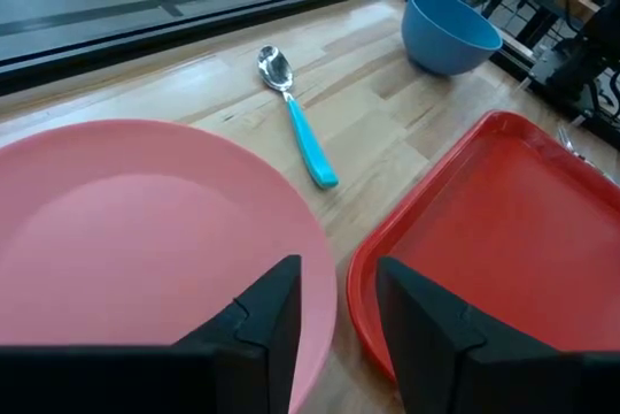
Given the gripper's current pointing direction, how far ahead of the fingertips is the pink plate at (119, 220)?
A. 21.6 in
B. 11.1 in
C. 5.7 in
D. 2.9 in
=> C.
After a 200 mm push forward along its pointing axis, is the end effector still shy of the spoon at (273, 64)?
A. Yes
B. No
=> A.
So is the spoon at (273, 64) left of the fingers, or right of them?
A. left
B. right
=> A.
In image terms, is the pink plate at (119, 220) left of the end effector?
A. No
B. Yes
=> B.
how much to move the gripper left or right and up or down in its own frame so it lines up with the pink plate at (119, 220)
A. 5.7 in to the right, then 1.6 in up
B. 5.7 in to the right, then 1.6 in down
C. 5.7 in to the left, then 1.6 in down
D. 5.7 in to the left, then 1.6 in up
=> C.
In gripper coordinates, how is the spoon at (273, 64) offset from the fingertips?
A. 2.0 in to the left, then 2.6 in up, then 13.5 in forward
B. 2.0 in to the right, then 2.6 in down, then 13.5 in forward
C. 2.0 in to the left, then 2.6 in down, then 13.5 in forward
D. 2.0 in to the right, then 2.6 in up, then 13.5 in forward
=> A.
